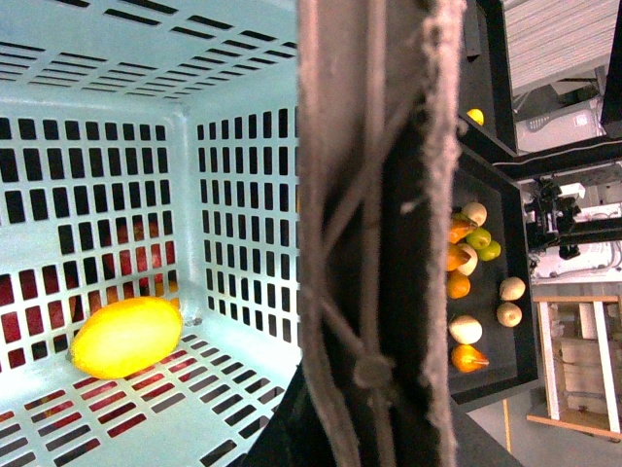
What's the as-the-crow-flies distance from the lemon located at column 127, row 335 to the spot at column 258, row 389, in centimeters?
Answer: 11.4 cm
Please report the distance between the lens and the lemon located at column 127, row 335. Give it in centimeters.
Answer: 30.7 cm
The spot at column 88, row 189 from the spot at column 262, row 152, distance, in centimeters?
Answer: 14.4 cm
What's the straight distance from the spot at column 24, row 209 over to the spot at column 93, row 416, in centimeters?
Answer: 16.2 cm
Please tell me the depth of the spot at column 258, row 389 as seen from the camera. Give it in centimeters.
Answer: 32.2 cm
